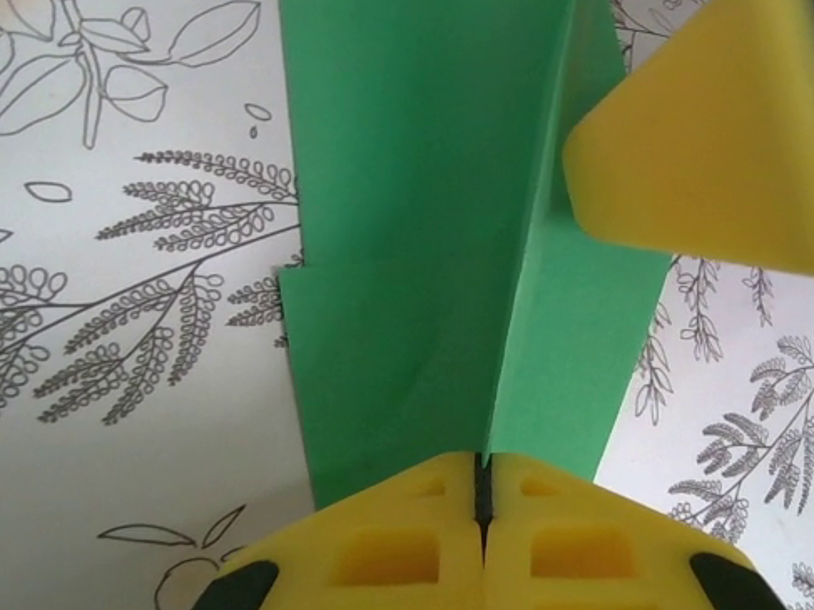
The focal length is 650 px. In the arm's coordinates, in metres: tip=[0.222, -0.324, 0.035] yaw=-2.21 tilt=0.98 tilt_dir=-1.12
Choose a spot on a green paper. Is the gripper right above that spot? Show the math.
Green paper: at (432, 179)
Spot straight below the gripper: (414, 488)
Offset right in the picture ~ 0.000 m
Offset up in the picture ~ 0.056 m
Picture right, in the arm's axes = (cos(yaw), sin(yaw)) = (cos(-2.21), sin(-2.21)) = (-0.597, -0.803)
Picture up, in the arm's axes = (-sin(yaw), cos(yaw)) = (0.803, -0.597)
Move = offset right * picture right + offset up * picture up = 0.000 * (-0.597, -0.803) + 0.056 * (0.803, -0.597) = (0.045, -0.033) m
Goal = tip + move = (0.222, -0.324) + (0.045, -0.033) = (0.267, -0.357) m
Distance to move = sqrt(0.045**2 + (-0.033)**2) = 0.056 m
Lined up (within 0.02 m)? 0.056 >= 0.02, so no
